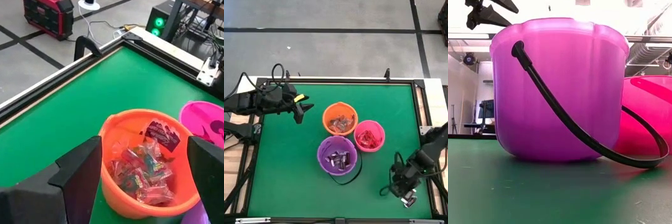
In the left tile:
- Up or down, going by the wrist camera, to point the end effector at the orange bucket @ [147, 163]?
= down
- How far forward until the jaws are level with the orange bucket @ [147, 163] (millimetres)?
= 196
